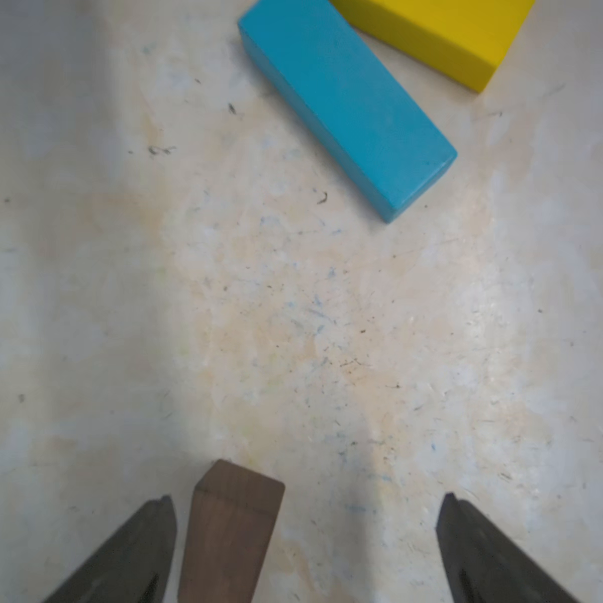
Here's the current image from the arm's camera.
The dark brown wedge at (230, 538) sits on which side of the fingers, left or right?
Hmm, left.

